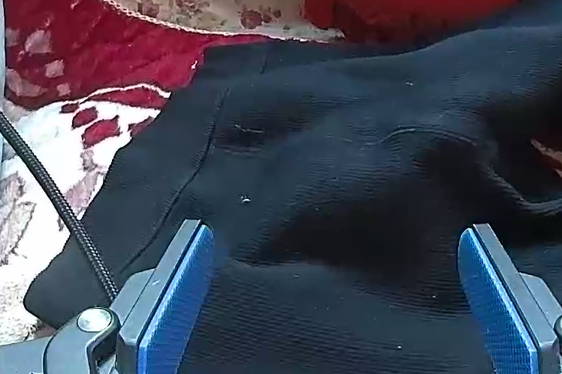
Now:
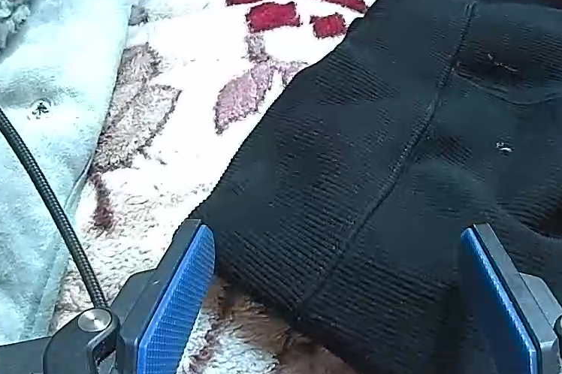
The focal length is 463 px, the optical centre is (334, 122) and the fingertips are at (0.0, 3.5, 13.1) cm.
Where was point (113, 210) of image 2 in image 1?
out of view
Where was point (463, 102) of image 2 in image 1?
[217, 170]
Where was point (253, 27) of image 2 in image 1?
[86, 144]
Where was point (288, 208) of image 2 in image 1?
[94, 278]
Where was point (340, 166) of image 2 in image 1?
[122, 242]
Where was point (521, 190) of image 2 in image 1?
[246, 232]
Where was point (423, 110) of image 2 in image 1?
[178, 186]
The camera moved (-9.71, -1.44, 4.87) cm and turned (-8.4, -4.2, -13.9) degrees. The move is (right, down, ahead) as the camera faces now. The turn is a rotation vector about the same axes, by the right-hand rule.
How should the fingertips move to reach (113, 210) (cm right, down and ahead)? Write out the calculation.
Same point in image 1: out of view, so can't triangulate
Depth by eye: about 16.4 cm
Right of the camera: about -8.6 cm
Down from the camera: about 3.4 cm
Offset = (right, down, depth) - fingertips = (-8.6, 3.4, 16.4) - (0.0, 3.5, 13.1) = (-8.6, -0.1, 3.3) cm
Would closing now pinch that exact spot? no
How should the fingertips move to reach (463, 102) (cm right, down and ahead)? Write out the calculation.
Same point in image 1: (217, 170)
Lens distortion: small
With the camera's turn undone = (217, 170) rotated by (8.4, 4.2, 13.9) degrees = (252, 77)
Disparity in x = 252 - 463 = -211 px
Pixels from centre = 252 - 334 = -82 px
Depth = (focal length * move right - pixels from centre * move ahead) / disparity = (463 * (-9.71) - (-82) * 4.87) / (-211) = (-4495.73 - (-399.34)) / (-211) = -4096.39 / (-211) = 19.4 cm
Right of the camera: about 5.6 cm
Down from the camera: about -0.9 cm
Offset = (right, down, depth) - fingertips = (5.6, -0.9, 19.4) - (0.0, 3.5, 13.1) = (5.6, -4.4, 6.3) cm
Would closing now pinch that exact spot? no
